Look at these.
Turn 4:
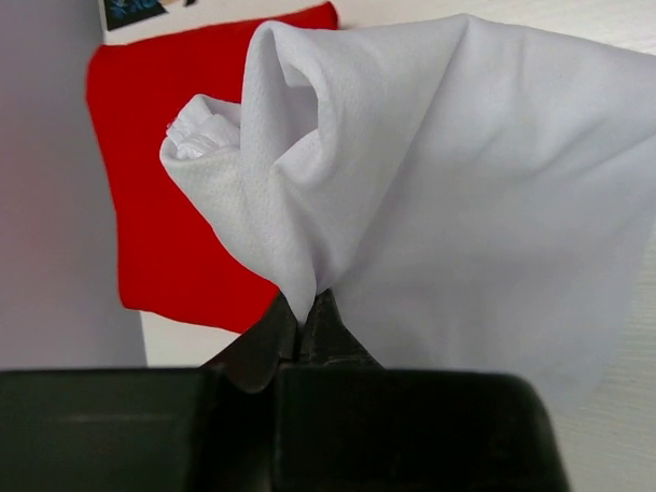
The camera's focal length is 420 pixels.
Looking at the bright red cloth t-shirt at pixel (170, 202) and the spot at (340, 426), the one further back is the bright red cloth t-shirt at pixel (170, 202).
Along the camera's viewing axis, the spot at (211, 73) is 12.6 in out.
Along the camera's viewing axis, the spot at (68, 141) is 15.7 in out.
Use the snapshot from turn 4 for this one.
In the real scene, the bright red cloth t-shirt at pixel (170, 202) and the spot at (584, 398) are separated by 13.0 in, point to point.
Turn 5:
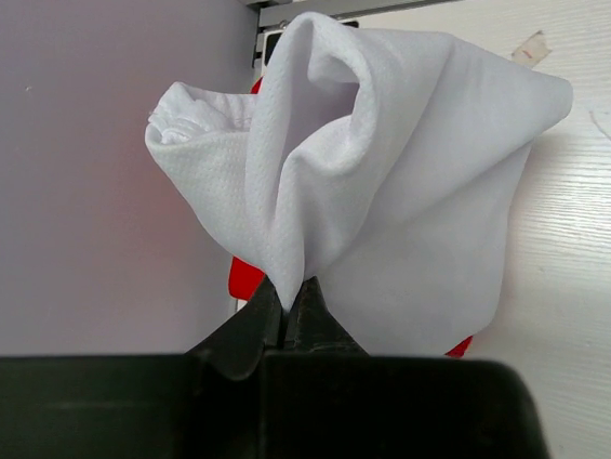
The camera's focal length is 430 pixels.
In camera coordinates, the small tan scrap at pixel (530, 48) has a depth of 13.2 in.
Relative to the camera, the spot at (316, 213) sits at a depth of 5.1 in.
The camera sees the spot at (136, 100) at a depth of 15.5 in.
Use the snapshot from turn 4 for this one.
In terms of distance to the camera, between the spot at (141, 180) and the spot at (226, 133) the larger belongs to the spot at (141, 180).
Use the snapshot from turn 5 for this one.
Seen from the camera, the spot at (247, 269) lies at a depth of 17.7 in.
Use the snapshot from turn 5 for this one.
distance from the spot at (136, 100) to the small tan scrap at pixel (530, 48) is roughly 13.4 in
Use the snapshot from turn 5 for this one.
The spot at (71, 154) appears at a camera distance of 13.7 in.
